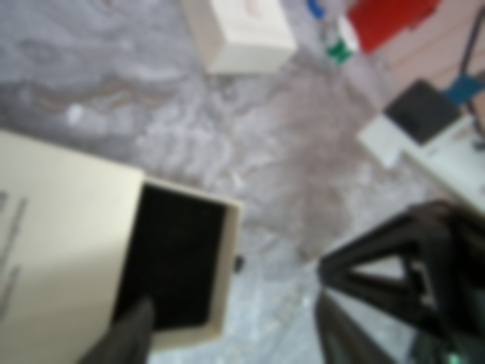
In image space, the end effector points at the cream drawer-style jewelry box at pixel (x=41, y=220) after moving up.
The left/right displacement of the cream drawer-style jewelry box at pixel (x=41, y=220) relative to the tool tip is 7.1 cm left.
